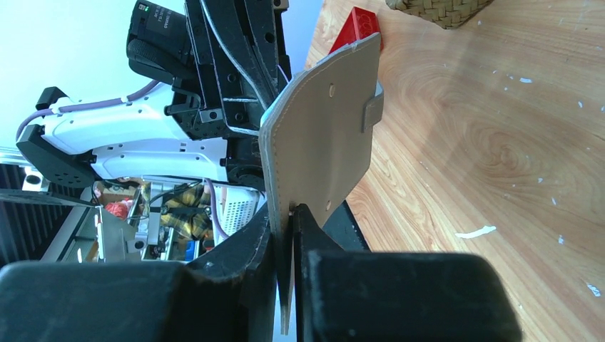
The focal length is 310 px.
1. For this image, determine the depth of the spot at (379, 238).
32.8 centimetres or so.
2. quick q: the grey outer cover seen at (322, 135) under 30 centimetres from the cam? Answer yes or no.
yes
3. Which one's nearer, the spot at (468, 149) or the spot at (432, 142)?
Going with the spot at (468, 149).
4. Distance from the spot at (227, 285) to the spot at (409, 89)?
It comes to 30.5 centimetres.
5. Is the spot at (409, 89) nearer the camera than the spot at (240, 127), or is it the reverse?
The spot at (240, 127) is the nearer one.
